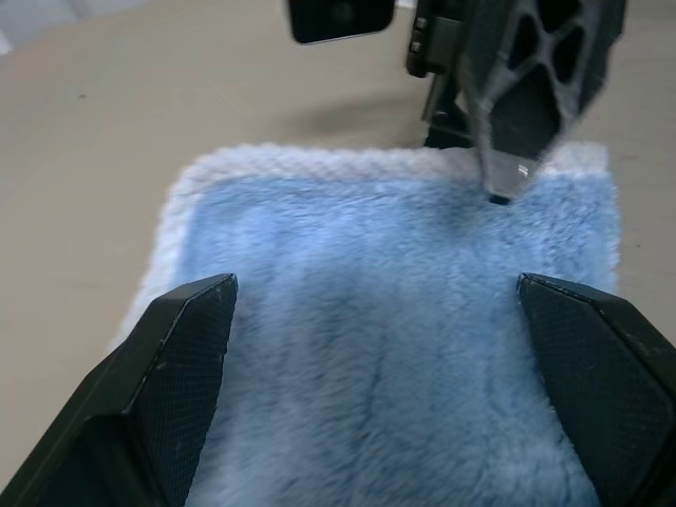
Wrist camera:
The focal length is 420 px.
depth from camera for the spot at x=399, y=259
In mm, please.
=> ~112 millimeters
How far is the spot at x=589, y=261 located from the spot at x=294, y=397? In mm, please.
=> ~81 millimeters
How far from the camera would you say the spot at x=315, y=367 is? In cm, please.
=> ~9.3 centimeters
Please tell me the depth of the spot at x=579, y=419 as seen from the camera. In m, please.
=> ~0.075 meters
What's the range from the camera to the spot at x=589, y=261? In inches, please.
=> ~4.1 inches
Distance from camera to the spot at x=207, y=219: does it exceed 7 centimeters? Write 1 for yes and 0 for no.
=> 1
